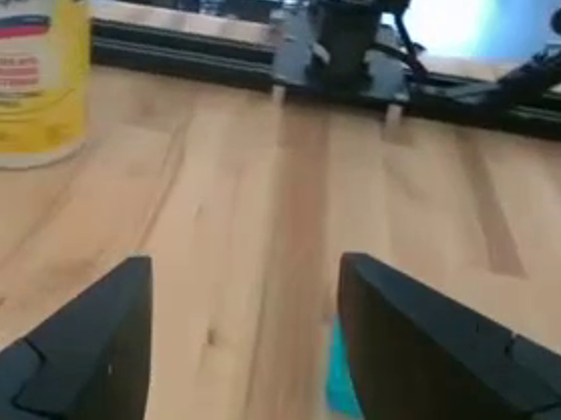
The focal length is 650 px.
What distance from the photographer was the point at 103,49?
2.025 ft

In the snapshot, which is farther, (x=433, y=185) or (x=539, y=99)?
(x=539, y=99)

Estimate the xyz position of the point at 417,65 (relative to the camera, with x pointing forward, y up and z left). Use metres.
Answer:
(0.615, 0.134, -0.124)

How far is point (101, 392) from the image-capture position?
0.068 m

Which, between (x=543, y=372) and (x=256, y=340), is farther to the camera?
(x=256, y=340)

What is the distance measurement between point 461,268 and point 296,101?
24.0 cm

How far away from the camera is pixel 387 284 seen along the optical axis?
9.6 centimetres

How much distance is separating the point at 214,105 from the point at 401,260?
0.770ft

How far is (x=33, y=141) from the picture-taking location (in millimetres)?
436

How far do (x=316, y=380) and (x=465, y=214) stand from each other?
21.0cm

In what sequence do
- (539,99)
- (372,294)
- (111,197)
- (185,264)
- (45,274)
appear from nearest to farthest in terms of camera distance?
(372,294)
(45,274)
(185,264)
(111,197)
(539,99)

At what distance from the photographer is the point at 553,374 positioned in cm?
7.1

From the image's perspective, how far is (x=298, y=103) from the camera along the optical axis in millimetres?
612

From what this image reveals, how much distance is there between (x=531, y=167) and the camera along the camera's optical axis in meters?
0.576

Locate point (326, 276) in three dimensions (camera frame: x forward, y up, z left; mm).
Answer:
(415, -41, -27)

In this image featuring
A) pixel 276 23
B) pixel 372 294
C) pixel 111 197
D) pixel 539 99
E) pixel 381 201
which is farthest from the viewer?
pixel 276 23

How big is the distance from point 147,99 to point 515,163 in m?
0.321

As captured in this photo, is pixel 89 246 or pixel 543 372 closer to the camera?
pixel 543 372

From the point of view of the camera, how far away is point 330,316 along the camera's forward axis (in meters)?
0.385

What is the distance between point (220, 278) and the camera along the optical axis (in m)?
0.396

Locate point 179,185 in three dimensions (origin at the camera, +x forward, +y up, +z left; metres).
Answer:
(0.467, 0.018, 0.074)

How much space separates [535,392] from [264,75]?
0.567 m

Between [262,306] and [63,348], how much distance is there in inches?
12.44
